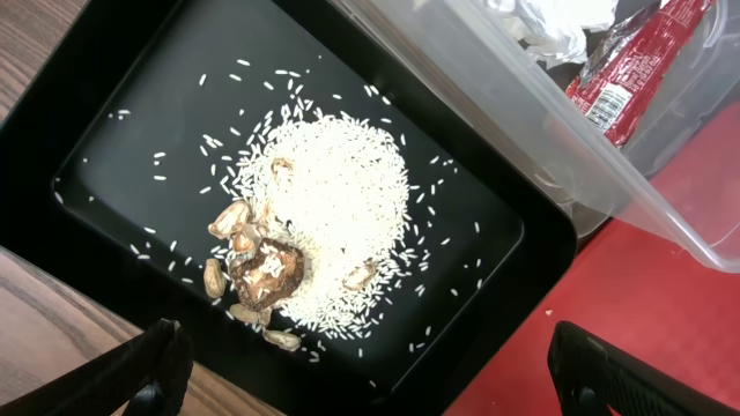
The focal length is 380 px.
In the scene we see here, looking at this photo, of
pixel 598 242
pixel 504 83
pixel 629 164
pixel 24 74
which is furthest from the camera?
pixel 598 242

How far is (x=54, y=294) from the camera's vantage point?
8.72 inches

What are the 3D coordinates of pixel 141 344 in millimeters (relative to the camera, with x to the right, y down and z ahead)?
(-48, 28, 78)

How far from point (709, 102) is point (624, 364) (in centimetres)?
25.9

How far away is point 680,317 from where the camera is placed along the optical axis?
27.6 cm

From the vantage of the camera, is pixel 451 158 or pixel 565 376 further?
pixel 451 158

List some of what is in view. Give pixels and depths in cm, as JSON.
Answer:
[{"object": "tub wall", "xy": [648, 198], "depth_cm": 13.9}, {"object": "black tray", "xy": [127, 104], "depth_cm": 20.6}]

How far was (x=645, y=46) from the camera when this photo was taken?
0.709 feet

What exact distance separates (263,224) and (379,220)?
70 millimetres

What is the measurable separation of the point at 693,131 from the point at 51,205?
393mm

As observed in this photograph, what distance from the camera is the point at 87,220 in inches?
8.45

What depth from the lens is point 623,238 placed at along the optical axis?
25.8 cm

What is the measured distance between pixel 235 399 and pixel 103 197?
0.151 metres

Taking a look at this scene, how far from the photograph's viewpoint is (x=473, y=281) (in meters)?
0.251

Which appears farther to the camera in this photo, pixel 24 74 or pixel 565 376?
pixel 24 74

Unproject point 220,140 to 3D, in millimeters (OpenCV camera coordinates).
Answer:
(-86, -40, 214)

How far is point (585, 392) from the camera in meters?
0.080

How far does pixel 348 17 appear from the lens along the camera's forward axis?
0.175 meters
